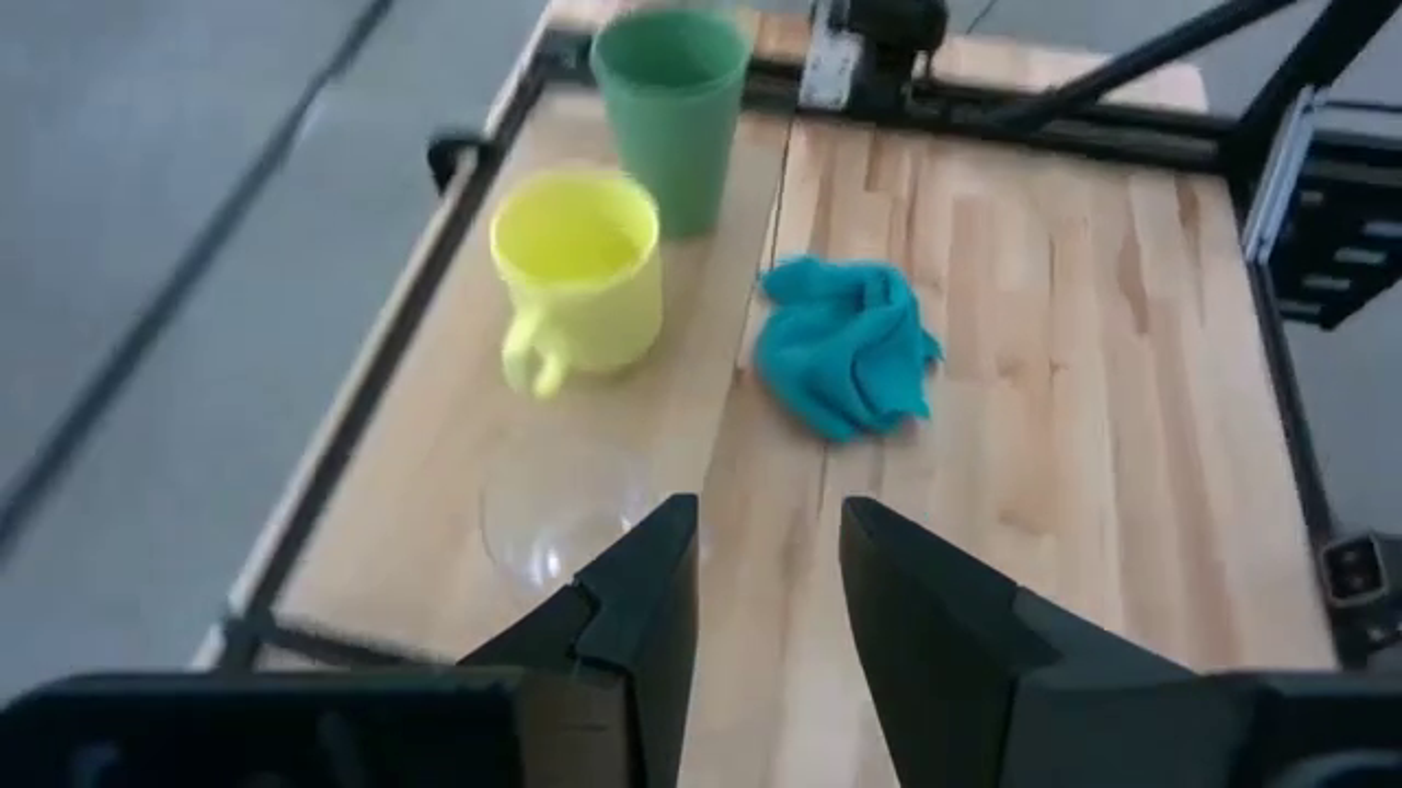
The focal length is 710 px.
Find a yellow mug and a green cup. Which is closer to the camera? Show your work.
Yellow mug: pixel (577, 217), depth ≈ 39.5 cm
Green cup: pixel (669, 55), depth ≈ 43.6 cm
Compare the depths: 39.5 < 43.6
Closer to the camera: yellow mug
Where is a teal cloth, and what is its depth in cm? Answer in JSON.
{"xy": [844, 349], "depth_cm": 53.9}
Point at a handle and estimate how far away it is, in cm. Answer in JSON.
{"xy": [518, 346], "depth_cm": 34.2}
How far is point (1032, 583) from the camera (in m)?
0.509
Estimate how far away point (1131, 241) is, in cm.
67.0
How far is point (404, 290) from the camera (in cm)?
61.5
